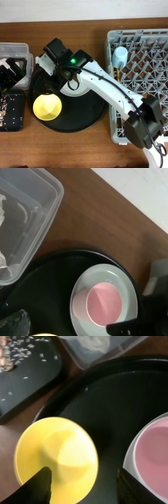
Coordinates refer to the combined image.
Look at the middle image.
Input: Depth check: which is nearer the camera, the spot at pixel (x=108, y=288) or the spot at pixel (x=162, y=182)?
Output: spot at pixel (x=108, y=288)
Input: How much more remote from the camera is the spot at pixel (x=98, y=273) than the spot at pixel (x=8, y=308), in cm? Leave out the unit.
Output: 10.6
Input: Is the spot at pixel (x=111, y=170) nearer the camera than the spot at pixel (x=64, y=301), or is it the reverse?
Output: spot at pixel (x=64, y=301)
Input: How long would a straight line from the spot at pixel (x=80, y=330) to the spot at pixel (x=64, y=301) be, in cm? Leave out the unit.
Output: 6.8
